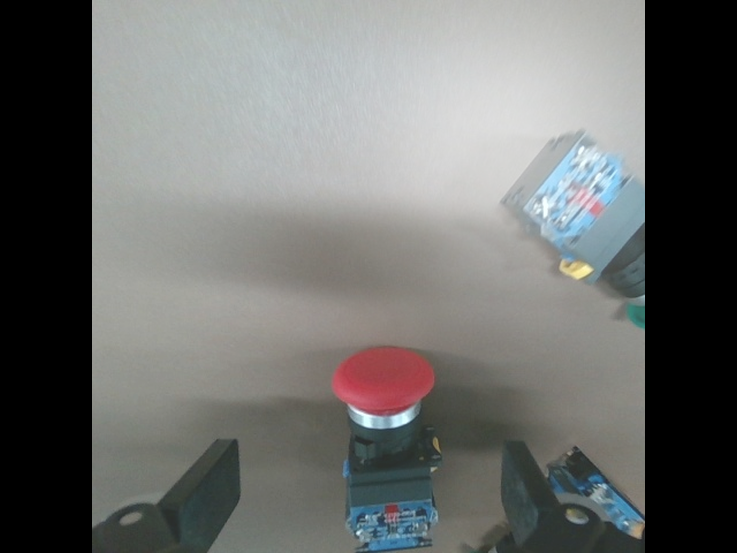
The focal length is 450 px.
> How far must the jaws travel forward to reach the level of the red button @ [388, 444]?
6 mm
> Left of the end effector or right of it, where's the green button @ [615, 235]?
right
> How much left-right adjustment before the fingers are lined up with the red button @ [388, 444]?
6 mm right
